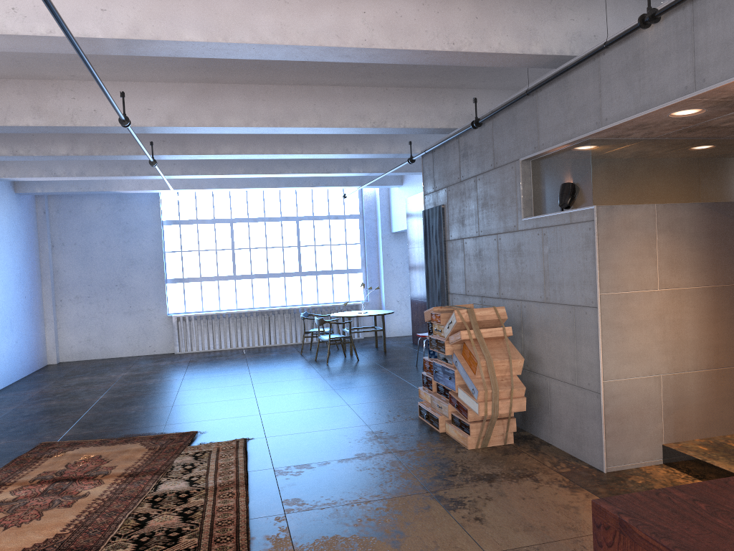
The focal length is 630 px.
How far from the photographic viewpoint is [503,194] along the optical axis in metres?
6.63

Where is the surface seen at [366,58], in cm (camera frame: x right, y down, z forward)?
(-23, -190, 524)

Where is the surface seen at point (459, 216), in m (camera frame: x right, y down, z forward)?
(0.82, -0.91, 7.88)

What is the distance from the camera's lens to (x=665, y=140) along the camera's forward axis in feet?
17.7

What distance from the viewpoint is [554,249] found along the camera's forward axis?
568cm

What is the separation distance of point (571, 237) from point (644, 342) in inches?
41.0

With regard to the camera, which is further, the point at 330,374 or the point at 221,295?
the point at 221,295

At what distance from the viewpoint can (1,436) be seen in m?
7.37

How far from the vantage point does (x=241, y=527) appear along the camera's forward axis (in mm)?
4344

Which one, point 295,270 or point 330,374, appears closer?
point 330,374

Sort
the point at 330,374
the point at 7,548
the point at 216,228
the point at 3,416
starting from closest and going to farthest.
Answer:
the point at 7,548, the point at 3,416, the point at 330,374, the point at 216,228

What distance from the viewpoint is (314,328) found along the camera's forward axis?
13.5 metres

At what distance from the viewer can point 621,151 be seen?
209 inches

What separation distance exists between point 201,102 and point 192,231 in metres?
7.58

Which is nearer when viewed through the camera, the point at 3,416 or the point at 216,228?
the point at 3,416

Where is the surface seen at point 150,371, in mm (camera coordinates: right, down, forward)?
(-4519, 1521, 11800)

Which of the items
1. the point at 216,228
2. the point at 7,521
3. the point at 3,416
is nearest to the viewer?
the point at 7,521

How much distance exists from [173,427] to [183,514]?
2.90 metres

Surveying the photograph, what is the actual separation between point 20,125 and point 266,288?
8341 mm

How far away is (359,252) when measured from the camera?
15.5 m

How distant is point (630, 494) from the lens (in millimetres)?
2119

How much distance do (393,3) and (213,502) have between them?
13.5 feet

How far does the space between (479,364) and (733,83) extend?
304 cm
